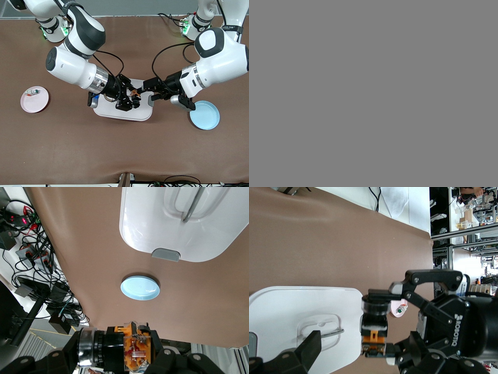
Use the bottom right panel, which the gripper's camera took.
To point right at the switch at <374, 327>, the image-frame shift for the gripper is up.
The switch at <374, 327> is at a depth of 16 centimetres.
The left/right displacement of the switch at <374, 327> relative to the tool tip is 1 centimetre right.
